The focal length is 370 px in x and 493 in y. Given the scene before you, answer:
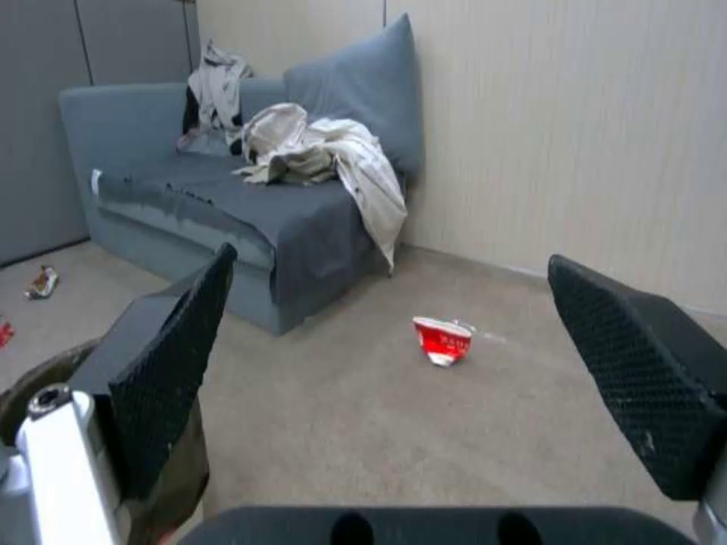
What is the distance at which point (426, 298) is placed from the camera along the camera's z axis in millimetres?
1284

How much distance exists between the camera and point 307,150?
50.90 inches

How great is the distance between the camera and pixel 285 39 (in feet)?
5.862

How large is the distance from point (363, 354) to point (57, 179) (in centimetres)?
169.8

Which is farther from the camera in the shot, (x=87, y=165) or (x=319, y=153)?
(x=87, y=165)

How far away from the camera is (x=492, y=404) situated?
0.868 metres

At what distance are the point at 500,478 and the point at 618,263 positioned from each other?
2.815 feet

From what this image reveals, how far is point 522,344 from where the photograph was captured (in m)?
1.051

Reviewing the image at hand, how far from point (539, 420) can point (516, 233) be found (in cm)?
70.8

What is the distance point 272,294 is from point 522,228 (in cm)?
93.6

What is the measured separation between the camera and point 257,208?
1.105 meters

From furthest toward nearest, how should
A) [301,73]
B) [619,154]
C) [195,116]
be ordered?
[195,116]
[301,73]
[619,154]

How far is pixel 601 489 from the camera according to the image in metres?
0.673

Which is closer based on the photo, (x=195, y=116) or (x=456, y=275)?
(x=456, y=275)

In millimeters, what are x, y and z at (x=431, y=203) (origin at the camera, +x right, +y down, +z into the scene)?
(280, -226, 1566)

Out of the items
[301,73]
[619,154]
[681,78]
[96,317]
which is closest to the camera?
[681,78]

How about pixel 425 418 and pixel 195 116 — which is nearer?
pixel 425 418

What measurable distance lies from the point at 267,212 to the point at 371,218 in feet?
1.210

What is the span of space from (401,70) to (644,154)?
32.52 inches

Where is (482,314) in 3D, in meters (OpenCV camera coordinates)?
(0.376, 0.096, 1.190)

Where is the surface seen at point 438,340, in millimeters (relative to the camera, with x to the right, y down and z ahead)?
(198, 132, 995)

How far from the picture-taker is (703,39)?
1004 millimetres

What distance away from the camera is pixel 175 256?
4.516ft
